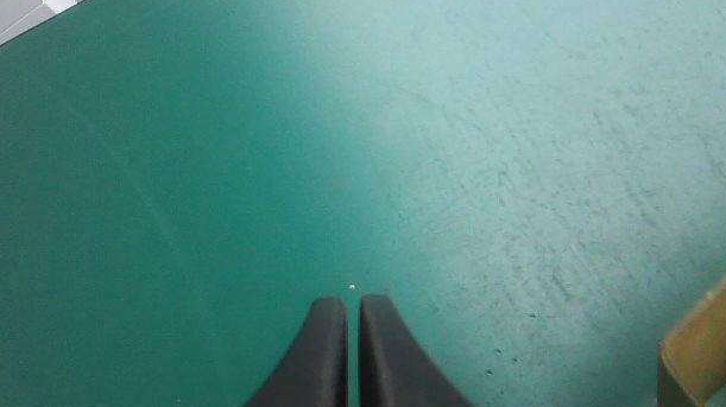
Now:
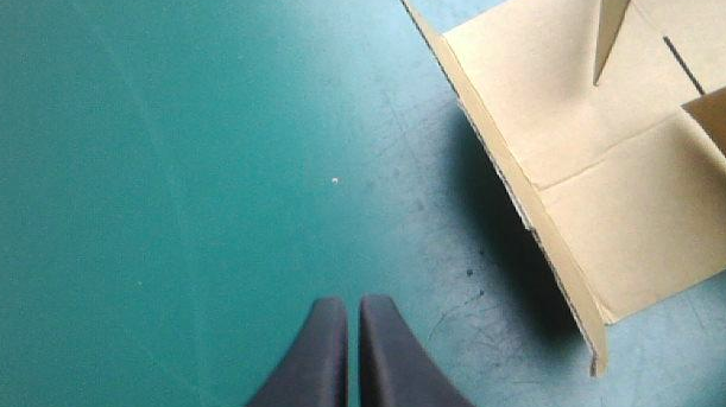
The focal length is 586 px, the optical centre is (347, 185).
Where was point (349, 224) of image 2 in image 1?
hidden
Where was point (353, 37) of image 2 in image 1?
[354, 143]
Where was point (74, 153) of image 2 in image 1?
[101, 274]
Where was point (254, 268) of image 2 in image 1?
hidden
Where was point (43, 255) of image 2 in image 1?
[82, 378]
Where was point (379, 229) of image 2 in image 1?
hidden
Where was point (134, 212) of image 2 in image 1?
[164, 330]
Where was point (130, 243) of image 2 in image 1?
[163, 361]
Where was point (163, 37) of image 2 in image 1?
[173, 153]
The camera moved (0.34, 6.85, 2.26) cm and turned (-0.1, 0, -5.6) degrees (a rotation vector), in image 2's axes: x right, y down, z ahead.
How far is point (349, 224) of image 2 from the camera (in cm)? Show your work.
Match in image 1: hidden, so can't triangulate
Depth by eye ≈ 34.8 cm
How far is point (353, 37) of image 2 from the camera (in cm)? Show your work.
Match in image 1: (354, 143)
Lens distortion: small
Corrected for the turn = (354, 143) rotated by (0.1, 0, 5.6) degrees = (358, 143)
Shift in y = 143 - 37 = 106 px
Pixels from centre = 143 - 185 = -42 px
Depth = (focal length × move down - pixels from centre × move ahead) / shift = (586 × 6.85 - (-42) × 2.26) / 106 = (4014.1 - (-94.92)) / 106 = 4109.02 / 106 = 38.8 cm
